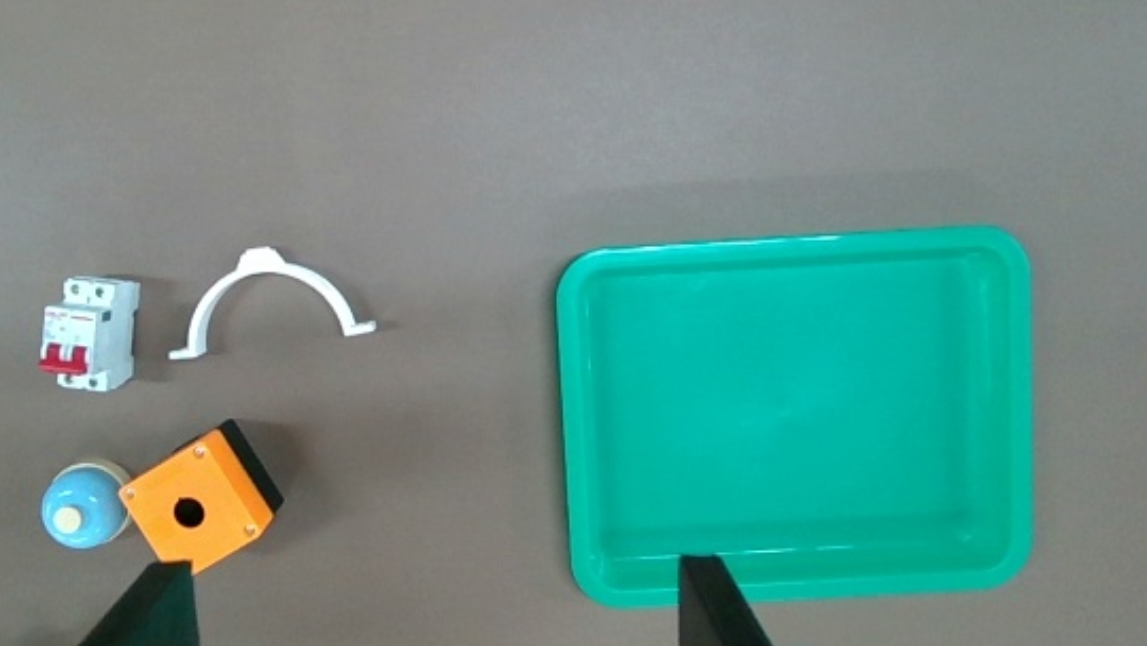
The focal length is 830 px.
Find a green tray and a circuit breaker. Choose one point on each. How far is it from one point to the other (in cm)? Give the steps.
Green tray: at (784, 245), depth: about 57.8 cm
Circuit breaker: at (90, 336), depth: about 55.3 cm
Offset in the image plane: about 48.2 cm
Depth offset = 57.8 - 55.3 = 2.5 cm
Total distance = sqrt(offset in the image plane^2 + depth offset^2) = sqrt(48.2^2 + 2.5^2) = 48.3 cm
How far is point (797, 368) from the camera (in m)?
0.607
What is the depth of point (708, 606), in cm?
12.8
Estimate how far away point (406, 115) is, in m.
0.598
